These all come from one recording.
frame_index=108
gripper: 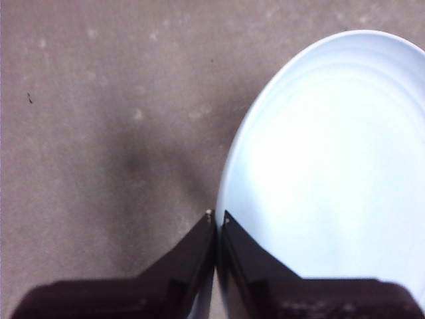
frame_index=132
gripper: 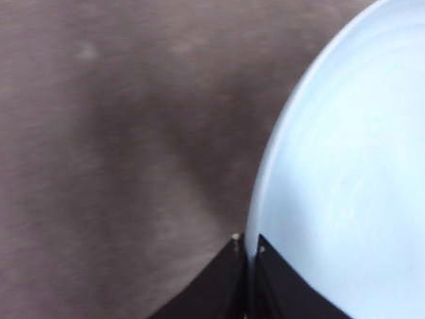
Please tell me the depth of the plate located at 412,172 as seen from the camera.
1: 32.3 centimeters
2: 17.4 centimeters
2

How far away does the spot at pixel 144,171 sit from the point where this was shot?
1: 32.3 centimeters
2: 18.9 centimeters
1

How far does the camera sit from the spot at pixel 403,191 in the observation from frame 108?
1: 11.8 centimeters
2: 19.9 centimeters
2

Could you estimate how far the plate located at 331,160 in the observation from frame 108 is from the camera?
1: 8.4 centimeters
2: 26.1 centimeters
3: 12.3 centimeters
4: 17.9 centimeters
4

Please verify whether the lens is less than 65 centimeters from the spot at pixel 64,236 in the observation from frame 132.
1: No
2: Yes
2

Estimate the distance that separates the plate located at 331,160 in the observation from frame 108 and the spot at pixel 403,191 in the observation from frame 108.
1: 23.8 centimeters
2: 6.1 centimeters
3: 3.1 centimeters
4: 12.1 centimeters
2

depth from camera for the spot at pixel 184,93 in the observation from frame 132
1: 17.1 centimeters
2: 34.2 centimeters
2

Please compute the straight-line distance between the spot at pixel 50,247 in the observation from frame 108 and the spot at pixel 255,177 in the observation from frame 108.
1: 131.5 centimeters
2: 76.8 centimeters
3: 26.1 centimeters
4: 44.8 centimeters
3

